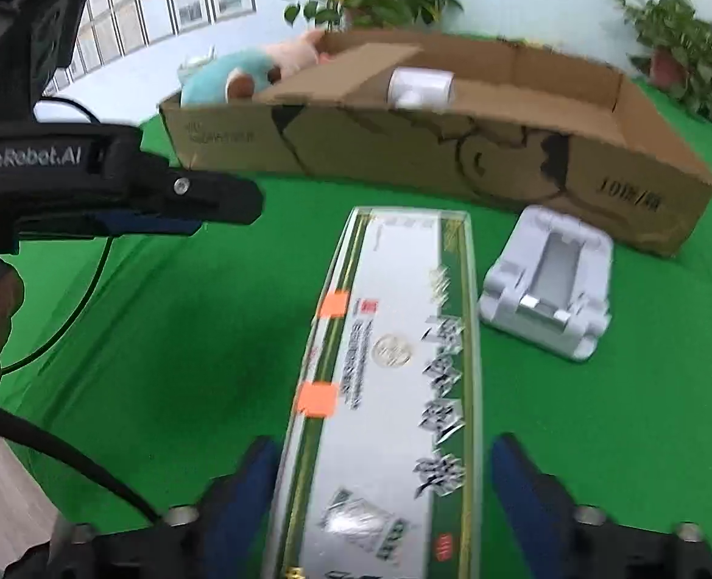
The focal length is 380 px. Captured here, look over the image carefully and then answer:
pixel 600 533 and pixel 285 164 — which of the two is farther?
pixel 285 164

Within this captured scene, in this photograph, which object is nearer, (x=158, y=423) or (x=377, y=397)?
(x=377, y=397)

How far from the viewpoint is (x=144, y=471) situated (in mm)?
138

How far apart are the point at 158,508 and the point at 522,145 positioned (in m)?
0.277

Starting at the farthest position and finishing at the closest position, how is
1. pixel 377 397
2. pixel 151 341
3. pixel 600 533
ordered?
pixel 151 341 > pixel 377 397 > pixel 600 533

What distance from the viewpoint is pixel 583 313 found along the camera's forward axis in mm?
157

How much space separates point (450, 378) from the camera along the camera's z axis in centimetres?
13.1

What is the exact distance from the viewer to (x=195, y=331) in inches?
7.49

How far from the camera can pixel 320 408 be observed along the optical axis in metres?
0.129

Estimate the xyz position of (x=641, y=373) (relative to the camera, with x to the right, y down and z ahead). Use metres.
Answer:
(0.147, 0.039, 0.150)

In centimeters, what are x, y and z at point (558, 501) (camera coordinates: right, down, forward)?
(4.8, 5.0, 7.0)

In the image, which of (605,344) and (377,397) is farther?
(605,344)

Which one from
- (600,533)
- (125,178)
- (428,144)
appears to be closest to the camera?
(600,533)

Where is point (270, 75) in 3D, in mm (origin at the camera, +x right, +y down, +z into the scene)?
(-79, -193, 293)

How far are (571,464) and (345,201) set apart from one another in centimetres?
21.4

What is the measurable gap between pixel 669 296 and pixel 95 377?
35.9 cm

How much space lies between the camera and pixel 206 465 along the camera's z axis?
0.460ft

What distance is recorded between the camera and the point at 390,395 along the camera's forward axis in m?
0.130

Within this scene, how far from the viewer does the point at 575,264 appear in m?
0.181

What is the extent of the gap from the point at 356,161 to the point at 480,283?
0.436ft

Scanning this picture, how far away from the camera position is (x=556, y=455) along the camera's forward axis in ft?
0.426

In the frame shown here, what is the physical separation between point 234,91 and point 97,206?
0.708 feet

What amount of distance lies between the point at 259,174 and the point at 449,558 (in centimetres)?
30.1
